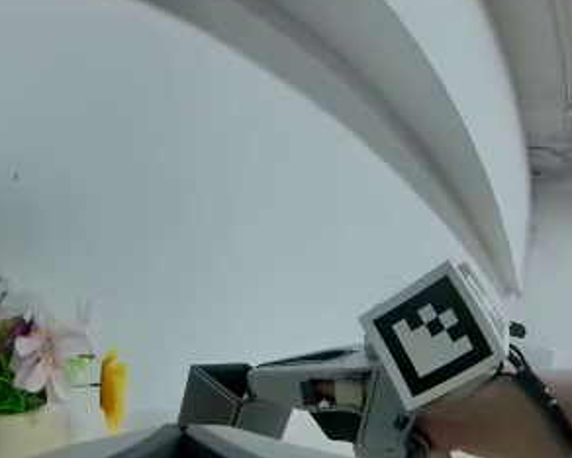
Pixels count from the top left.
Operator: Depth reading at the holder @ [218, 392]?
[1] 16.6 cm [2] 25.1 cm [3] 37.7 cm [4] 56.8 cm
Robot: 2
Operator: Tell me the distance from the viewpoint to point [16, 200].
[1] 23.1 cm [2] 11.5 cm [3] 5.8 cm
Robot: 1
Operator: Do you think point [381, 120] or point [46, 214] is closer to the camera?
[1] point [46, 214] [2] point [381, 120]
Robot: 1
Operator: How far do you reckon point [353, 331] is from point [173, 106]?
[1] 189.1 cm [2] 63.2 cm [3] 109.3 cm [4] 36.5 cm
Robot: 2
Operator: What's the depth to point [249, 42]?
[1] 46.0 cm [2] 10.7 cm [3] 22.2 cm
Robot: 1
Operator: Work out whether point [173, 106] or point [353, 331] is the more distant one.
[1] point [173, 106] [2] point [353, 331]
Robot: 2
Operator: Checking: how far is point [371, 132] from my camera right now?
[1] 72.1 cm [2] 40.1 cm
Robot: 1
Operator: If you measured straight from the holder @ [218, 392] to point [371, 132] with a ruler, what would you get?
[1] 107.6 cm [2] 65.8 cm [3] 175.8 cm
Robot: 2
